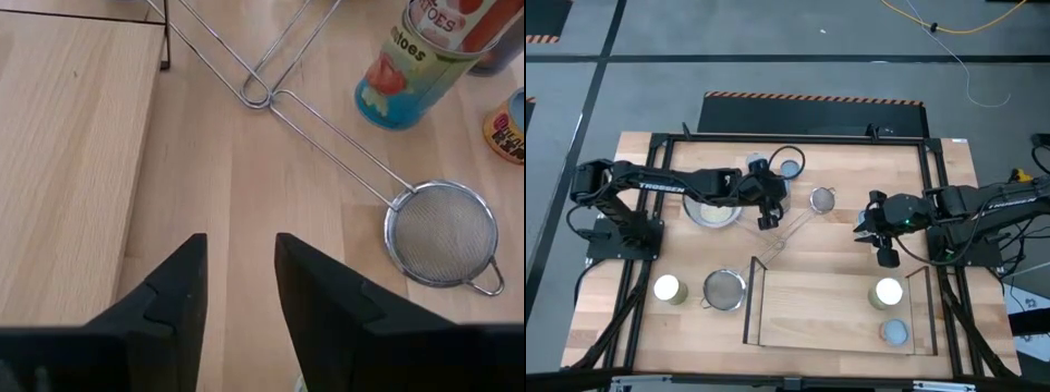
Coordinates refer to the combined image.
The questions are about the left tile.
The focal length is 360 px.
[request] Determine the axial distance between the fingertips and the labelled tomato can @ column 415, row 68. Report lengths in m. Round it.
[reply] 0.20m
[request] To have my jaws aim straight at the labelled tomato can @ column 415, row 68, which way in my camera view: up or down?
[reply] up
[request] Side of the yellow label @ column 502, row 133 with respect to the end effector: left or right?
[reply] right
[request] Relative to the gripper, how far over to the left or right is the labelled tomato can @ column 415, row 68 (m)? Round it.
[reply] right by 0.14m
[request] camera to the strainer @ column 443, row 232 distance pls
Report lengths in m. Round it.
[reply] 0.27m
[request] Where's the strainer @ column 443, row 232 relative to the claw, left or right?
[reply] right
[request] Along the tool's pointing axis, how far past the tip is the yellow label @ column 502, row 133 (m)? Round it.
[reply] 0.22m
